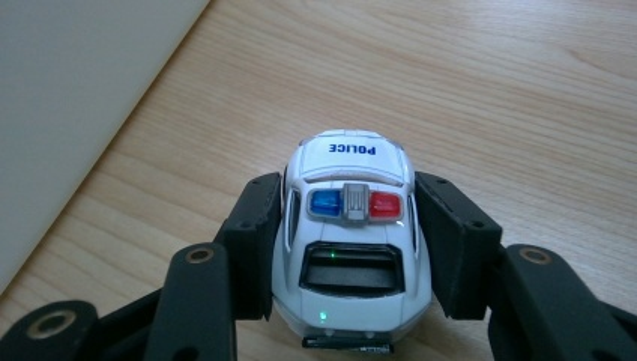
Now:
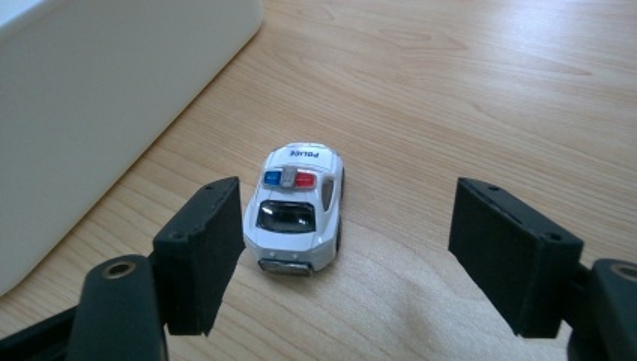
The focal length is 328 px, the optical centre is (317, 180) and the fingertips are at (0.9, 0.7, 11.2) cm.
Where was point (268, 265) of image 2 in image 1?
[318, 345]
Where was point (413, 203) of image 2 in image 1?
[503, 217]
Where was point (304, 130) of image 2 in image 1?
[322, 110]
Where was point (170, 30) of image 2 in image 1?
out of view
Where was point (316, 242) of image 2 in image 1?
[407, 313]
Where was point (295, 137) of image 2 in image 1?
[311, 123]
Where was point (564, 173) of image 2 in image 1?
out of view
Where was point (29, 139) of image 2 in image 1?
out of view
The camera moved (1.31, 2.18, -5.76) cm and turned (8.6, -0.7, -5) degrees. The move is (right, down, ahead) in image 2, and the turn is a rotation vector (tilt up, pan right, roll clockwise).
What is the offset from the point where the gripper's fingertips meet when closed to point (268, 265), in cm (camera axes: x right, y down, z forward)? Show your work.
Same point in image 1: (318, 345)
Lens distortion: small
Without the rotation = (318, 345) rotated by (-8.6, 0.7, 5) degrees = (304, 412)
Parallax in y = 412 − 265 = 147 px
Pixels from centre = 412 − 180 = 232 px
Depth = (focal length × move down − pixels from centre × move ahead) ÷ parallax = (328 × 2.18 − 232 × (-5.76)) ÷ 147 = (715.04 − (-1336.32)) ÷ 147 = 2051.36 ÷ 147 = 14.0 cm
Right of the camera = (x − centre x) × depth ÷ focal length = (268 − 317) × 14.0 ÷ 328 = -2.1 cm
Down from the camera = (y − centre y) × depth ÷ focal length = (265 − 180) × 14.0 ÷ 328 = 3.6 cm
From the fingertips = (right, down, depth) − fingertips = (-2.1, 3.6, 14.0) − (0.9, 0.7, 11.2) = (-3.0, 2.9, 2.8) cm
Would the fingertips close on that exact spot? no
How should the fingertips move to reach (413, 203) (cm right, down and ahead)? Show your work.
Same point in image 1: (503, 217)
Lens distortion: small
Without the rotation = (503, 217) rotated by (-8.6, 0.7, 5) degrees = (508, 286)
Parallax in x = 508 − 413 = 95 px
Pixels from centre = 508 − 317 = 191 px
Depth = (focal length × move right − pixels from centre × move ahead) ÷ parallax = (328 × 1.31 − 191 × (-5.76)) ÷ 95 = (429.68 − (-1100.16)) ÷ 95 = 1529.84 ÷ 95 = 16.1 cm
Right of the camera = (x − centre x) × depth ÷ focal length = (413 − 317) × 16.1 ÷ 328 = 4.7 cm
Down from the camera = (y − centre y) × depth ÷ focal length = (203 − 180) × 16.1 ÷ 328 = 1.1 cm
From the fingertips = (right, down, depth) − fingertips = (4.7, 1.1, 16.1) − (0.9, 0.7, 11.2) = (3.8, 0.4, 4.9) cm
Would the fingertips close on that exact spot? no
